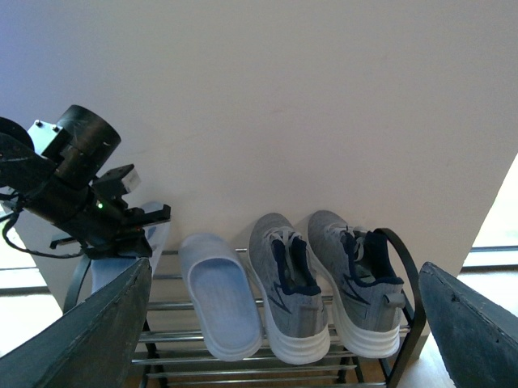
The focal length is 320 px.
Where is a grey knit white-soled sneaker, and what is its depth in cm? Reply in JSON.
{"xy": [367, 297], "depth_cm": 38.9}
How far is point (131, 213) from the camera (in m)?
0.417
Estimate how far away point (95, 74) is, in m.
0.468
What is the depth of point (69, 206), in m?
0.341
